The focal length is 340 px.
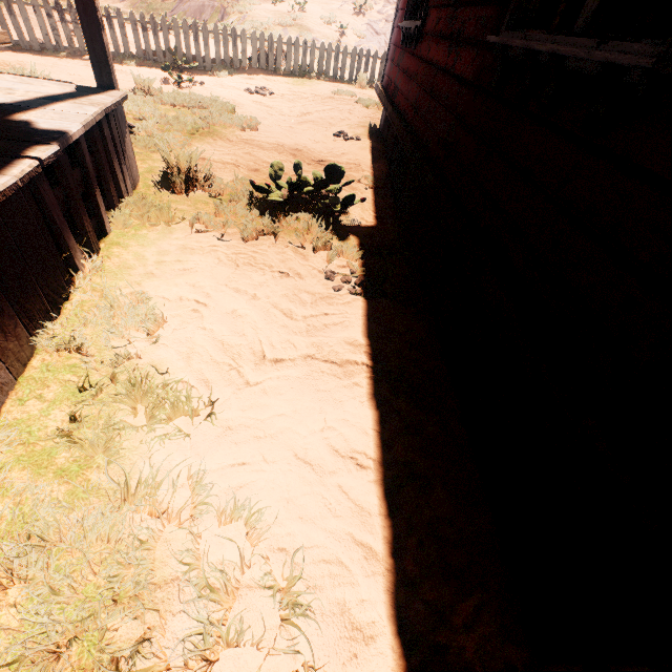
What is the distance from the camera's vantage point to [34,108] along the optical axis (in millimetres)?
2533

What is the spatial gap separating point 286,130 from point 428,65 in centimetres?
384

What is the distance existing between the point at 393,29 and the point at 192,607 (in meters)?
7.95

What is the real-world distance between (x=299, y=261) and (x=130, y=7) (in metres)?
28.0

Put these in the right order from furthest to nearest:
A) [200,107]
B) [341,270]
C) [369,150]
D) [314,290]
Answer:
[200,107] > [369,150] > [341,270] > [314,290]

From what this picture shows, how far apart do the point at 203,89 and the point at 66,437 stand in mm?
9178

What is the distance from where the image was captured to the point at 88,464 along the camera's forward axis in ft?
5.38

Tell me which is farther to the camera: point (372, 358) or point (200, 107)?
point (200, 107)

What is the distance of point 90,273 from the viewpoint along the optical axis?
2.61m

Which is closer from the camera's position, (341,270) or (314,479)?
(314,479)

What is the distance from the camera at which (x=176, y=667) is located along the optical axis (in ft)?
3.82

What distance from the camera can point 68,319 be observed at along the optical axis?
7.42 feet

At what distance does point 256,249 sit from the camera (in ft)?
10.9

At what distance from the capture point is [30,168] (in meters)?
1.90

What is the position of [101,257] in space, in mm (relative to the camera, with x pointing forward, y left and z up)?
(2648, 1850, 617)

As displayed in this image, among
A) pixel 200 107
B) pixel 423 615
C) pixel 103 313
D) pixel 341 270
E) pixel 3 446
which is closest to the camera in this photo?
pixel 423 615

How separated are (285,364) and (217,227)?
73.8 inches

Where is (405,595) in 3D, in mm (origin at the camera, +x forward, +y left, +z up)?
(1475, -306, -1141)

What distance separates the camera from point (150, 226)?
3.29 metres

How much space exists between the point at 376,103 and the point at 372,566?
9.40 meters

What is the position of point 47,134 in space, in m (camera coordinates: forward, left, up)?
(2.21, 1.90, 1.33)

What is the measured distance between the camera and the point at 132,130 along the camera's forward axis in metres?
4.90

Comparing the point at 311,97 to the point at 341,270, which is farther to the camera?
the point at 311,97
